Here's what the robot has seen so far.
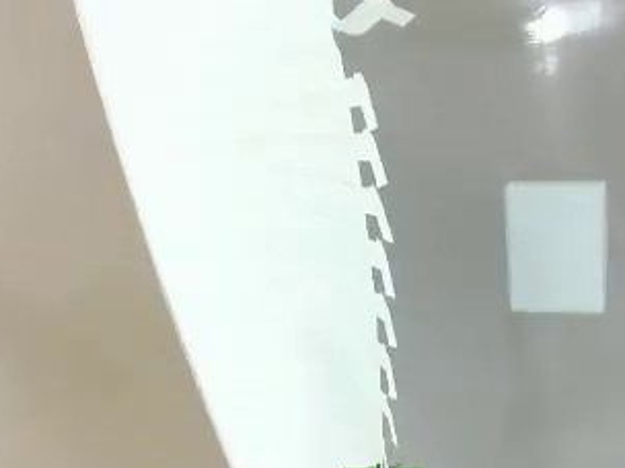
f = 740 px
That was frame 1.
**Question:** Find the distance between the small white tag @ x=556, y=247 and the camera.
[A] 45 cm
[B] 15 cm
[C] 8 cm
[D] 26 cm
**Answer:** [D]

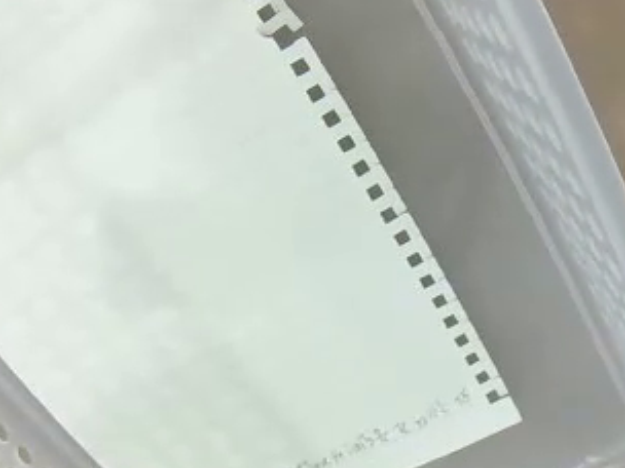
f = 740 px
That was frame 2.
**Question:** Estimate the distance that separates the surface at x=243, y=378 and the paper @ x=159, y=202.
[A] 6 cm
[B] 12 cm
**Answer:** [A]

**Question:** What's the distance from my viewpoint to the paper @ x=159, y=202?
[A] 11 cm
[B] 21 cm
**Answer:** [B]

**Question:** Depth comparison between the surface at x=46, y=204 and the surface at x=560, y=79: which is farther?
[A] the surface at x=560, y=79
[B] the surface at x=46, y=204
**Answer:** [B]

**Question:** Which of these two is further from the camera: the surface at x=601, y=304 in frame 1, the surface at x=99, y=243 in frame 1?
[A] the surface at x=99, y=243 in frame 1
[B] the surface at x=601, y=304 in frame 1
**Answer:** [A]

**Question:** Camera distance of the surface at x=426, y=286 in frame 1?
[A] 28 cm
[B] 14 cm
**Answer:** [A]

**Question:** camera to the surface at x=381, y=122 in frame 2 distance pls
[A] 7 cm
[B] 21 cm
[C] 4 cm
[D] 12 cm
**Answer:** [B]

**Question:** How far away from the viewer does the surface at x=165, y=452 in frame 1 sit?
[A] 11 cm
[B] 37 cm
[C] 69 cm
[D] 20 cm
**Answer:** [B]

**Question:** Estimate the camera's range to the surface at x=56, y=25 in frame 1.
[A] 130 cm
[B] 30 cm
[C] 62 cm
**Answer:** [B]

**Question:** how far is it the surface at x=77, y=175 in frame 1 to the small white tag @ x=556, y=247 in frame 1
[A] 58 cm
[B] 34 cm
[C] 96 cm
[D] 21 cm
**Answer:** [D]

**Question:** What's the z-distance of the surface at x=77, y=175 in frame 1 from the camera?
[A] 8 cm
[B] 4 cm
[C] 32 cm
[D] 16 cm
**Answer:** [C]

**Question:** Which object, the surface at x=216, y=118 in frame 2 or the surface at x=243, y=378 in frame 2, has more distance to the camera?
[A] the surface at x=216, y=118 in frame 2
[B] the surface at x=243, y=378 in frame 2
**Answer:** [B]

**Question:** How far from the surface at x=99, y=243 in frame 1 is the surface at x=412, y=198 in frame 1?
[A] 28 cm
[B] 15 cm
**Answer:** [B]

